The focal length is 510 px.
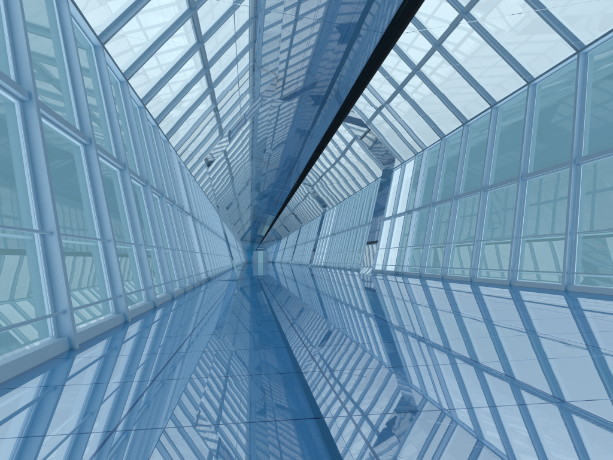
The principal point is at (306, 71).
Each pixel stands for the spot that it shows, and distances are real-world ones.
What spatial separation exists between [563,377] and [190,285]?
38.3ft

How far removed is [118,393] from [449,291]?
26.1ft

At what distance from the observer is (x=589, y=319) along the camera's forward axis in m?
5.06

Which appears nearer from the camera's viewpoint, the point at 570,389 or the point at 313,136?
the point at 570,389

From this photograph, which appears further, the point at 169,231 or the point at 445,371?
the point at 169,231

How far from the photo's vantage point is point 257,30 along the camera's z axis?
7.68 metres

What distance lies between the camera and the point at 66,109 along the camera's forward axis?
91.9 feet

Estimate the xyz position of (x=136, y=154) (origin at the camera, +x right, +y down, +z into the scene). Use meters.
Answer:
(-3.60, 1.74, 10.72)

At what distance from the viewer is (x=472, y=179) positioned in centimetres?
3465

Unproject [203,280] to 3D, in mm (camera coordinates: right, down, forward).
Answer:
(-3380, 6866, 16688)

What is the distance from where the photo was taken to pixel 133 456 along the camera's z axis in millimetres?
1841

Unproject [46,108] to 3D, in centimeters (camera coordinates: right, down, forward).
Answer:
(-276, 38, 538)

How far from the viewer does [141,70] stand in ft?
34.2

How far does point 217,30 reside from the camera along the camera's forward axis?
7906 millimetres

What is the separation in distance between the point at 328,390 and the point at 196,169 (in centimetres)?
1705

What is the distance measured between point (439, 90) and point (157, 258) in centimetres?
2775

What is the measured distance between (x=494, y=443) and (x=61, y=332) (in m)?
3.77

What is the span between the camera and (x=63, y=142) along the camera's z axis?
26.1 meters

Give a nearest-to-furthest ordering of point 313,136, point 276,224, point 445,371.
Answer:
1. point 445,371
2. point 313,136
3. point 276,224

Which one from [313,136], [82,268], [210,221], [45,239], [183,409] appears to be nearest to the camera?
[183,409]

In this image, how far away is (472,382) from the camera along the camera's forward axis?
2.75 meters

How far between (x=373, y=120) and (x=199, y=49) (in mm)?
5175

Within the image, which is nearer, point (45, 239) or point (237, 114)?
point (45, 239)
